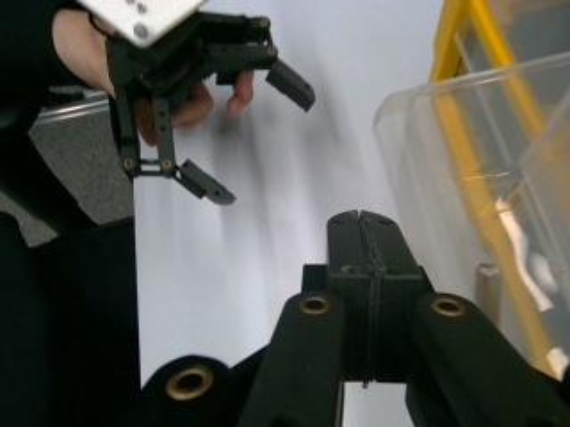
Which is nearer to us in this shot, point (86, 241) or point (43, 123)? point (86, 241)
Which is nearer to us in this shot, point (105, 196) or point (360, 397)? point (360, 397)
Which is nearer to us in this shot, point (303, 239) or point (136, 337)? point (303, 239)
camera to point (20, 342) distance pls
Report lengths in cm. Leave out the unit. 32.8
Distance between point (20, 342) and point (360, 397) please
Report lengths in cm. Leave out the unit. 27.2
